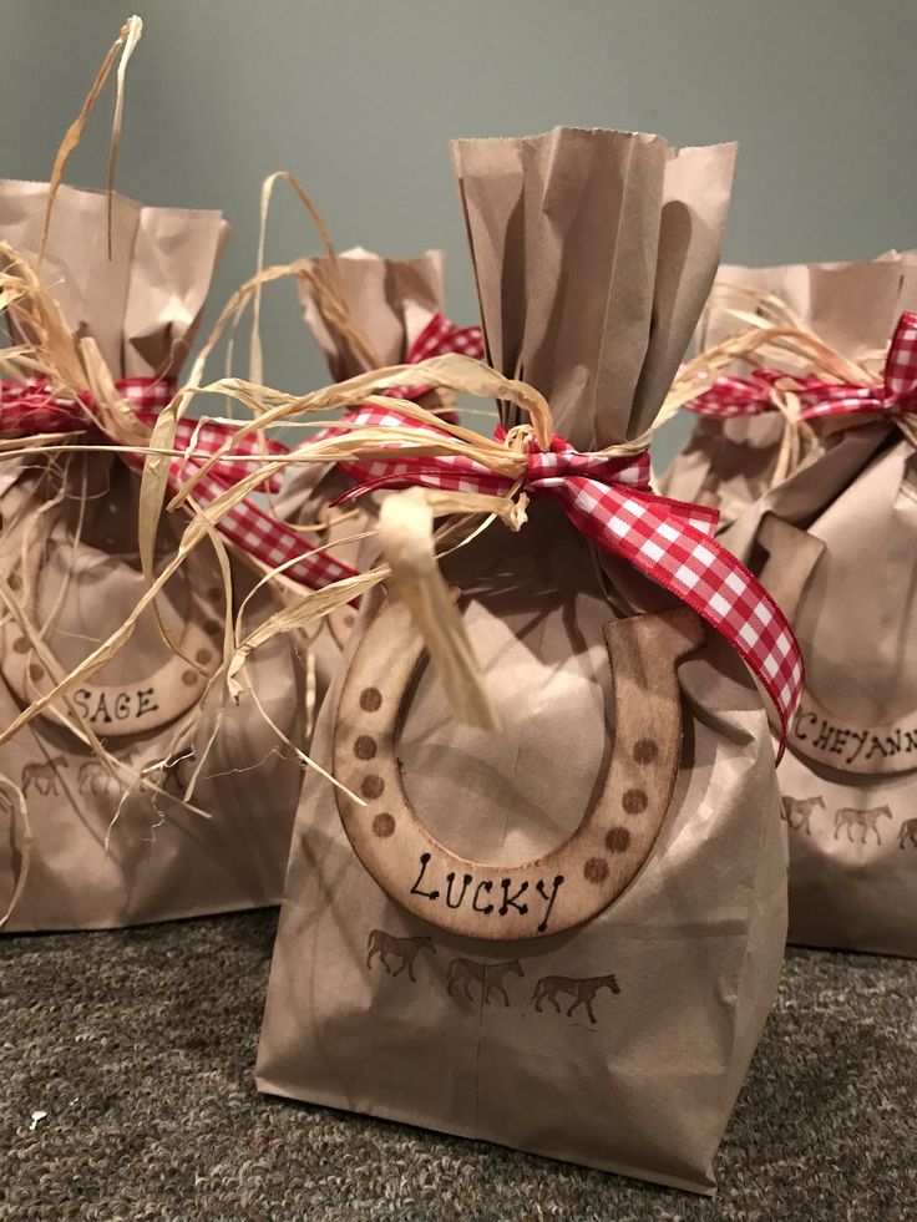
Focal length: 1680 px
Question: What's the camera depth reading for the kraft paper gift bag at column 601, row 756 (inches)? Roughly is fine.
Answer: Roughly 16 inches.

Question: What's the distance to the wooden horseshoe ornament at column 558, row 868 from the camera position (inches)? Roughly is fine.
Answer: Roughly 16 inches from the viewpoint.

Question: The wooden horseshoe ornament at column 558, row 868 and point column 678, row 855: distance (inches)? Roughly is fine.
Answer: About 1 inch apart.

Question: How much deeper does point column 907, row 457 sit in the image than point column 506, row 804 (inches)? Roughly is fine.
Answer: Close to 4 inches.

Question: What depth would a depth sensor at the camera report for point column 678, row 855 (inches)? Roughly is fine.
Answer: The camera is 16 inches from point column 678, row 855.

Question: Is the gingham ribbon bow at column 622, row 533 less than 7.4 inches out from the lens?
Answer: no

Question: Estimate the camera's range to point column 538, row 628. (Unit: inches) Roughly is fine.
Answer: 16 inches, roughly.

